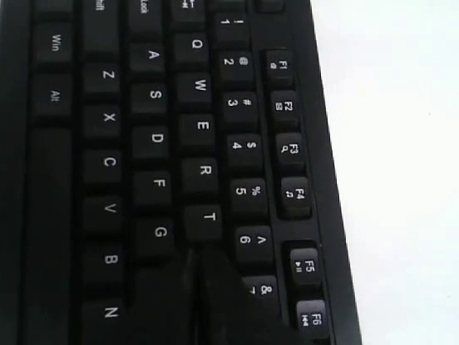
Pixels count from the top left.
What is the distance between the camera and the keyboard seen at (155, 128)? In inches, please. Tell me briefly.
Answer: The camera is 6.5 inches from the keyboard.
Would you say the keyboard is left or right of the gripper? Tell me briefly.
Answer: Pretty sure it's left.
